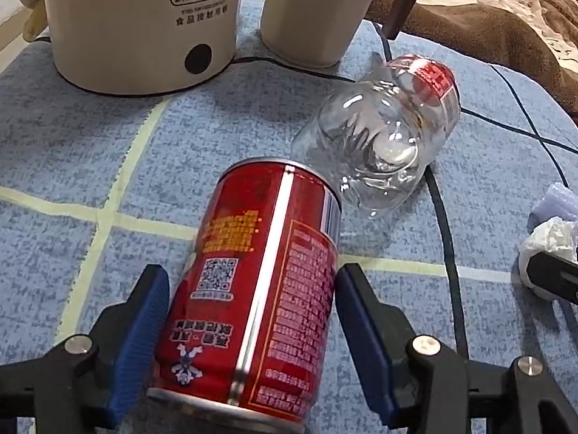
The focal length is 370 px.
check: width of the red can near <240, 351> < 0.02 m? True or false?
False.
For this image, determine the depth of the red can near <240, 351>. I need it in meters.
0.085 m.
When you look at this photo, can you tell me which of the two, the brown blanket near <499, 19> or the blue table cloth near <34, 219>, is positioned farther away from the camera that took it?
The brown blanket.
